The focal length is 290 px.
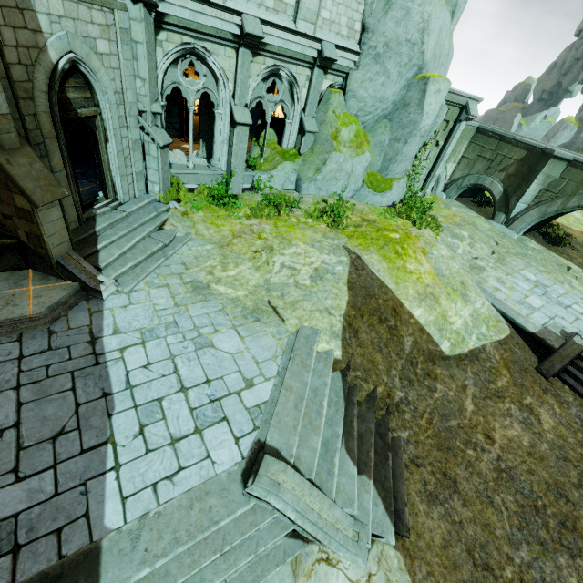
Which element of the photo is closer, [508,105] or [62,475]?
[62,475]

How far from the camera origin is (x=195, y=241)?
1040 cm

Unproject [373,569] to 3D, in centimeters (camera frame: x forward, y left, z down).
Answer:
(523, -146, 499)

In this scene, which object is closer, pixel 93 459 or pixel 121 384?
pixel 93 459

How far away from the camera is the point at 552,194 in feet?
56.0

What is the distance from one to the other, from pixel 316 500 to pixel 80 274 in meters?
7.42

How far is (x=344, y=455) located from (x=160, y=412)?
12.8 feet

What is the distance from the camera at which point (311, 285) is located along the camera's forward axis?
9.36 meters

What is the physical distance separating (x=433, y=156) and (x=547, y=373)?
14169 millimetres

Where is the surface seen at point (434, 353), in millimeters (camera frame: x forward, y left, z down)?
(9820, -4833, 2102)

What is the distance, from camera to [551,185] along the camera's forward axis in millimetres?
17031

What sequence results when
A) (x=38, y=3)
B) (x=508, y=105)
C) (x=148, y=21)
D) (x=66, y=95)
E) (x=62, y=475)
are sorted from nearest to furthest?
(x=62, y=475)
(x=38, y=3)
(x=66, y=95)
(x=148, y=21)
(x=508, y=105)

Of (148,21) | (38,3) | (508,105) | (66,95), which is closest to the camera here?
(38,3)

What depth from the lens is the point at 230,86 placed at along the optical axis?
1048 centimetres

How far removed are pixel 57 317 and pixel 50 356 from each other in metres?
1.12

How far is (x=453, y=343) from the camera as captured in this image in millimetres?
10180

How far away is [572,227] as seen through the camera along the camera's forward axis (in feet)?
77.8

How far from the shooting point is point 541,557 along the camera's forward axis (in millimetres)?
6367

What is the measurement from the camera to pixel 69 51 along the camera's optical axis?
6648mm

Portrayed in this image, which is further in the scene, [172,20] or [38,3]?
[172,20]

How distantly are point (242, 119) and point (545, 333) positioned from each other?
13784mm

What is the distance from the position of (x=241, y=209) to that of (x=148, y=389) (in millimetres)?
8204

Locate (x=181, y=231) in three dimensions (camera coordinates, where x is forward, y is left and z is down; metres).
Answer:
(10.48, 3.95, -2.15)
